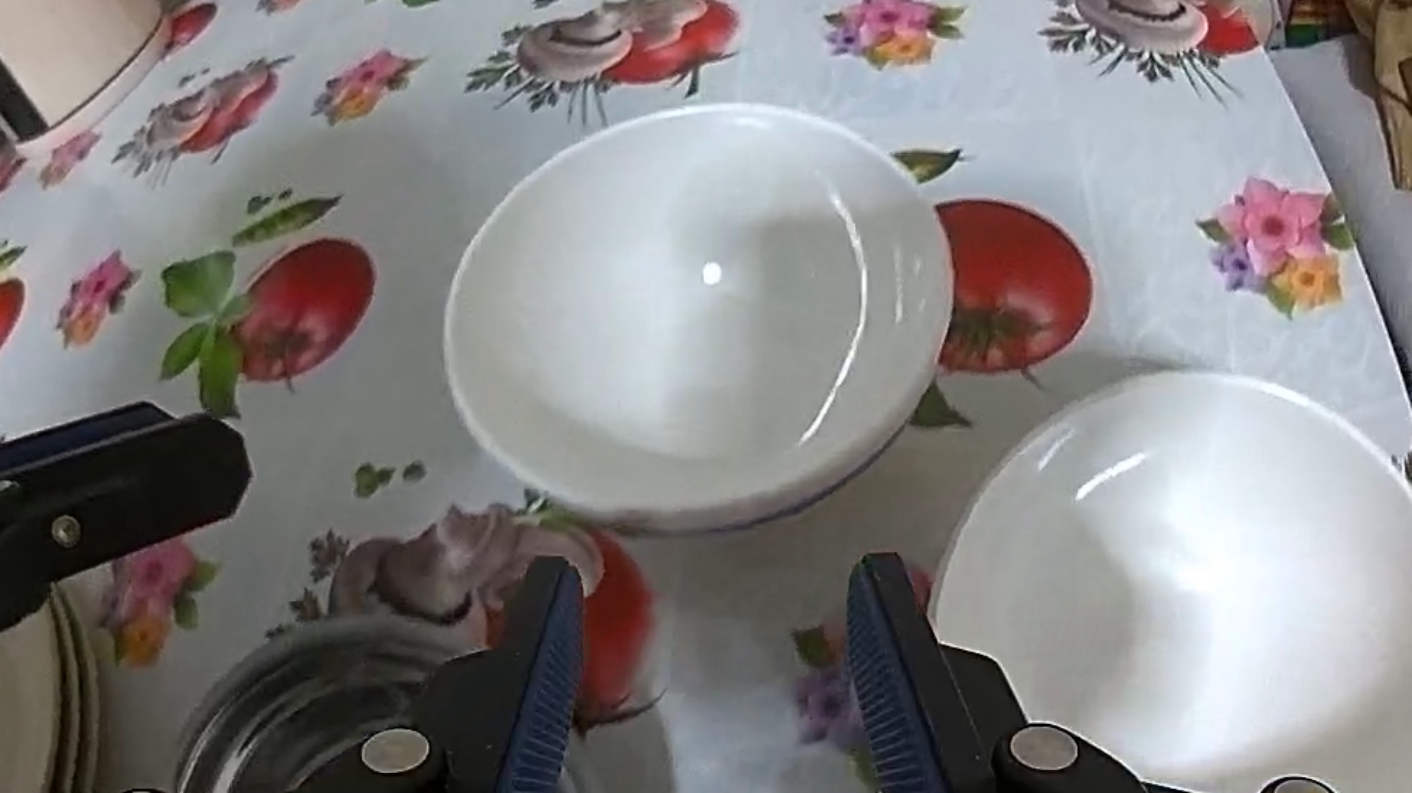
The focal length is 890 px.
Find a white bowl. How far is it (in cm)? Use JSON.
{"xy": [695, 316], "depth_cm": 22.6}
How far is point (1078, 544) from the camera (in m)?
0.17
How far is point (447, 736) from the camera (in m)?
0.08
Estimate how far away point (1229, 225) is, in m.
0.25
